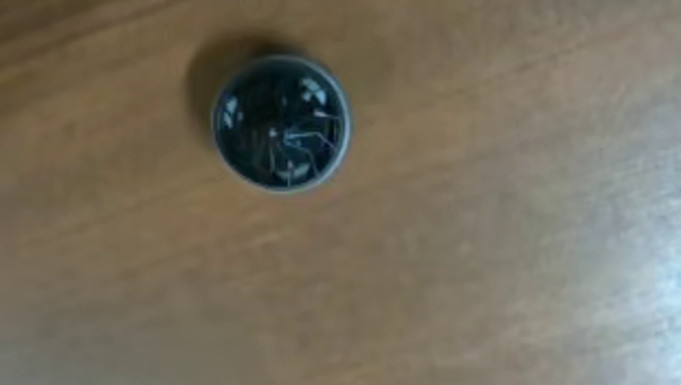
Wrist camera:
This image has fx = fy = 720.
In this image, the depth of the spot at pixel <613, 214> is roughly 29.1 centimetres.
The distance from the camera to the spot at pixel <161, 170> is 29.9 centimetres.
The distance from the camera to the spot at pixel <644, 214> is 29.0 centimetres.
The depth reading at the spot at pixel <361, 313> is 30.8 centimetres.
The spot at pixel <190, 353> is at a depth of 31.8 centimetres.
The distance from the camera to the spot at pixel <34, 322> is 32.0 centimetres.
